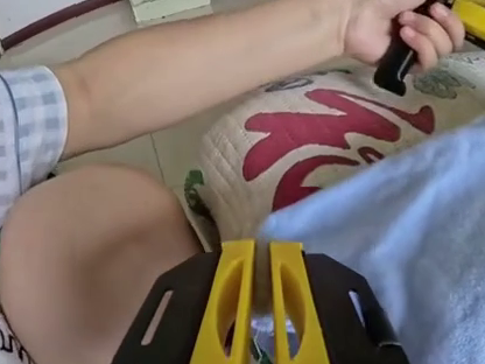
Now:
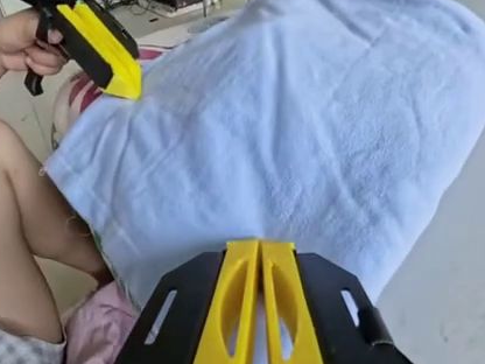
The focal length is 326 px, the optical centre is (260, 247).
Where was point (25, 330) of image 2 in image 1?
out of view
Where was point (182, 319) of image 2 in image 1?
on the gripper
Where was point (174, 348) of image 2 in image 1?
on the gripper
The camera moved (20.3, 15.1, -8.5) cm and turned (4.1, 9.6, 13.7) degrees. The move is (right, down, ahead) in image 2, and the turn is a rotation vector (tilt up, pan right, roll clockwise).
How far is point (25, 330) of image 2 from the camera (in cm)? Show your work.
In image 1: out of view, so can't triangulate
Depth ~ 43.6 cm
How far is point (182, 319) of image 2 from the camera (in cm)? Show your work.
In image 1: it moves with the camera, so can't triangulate
Depth ~ 8.5 cm
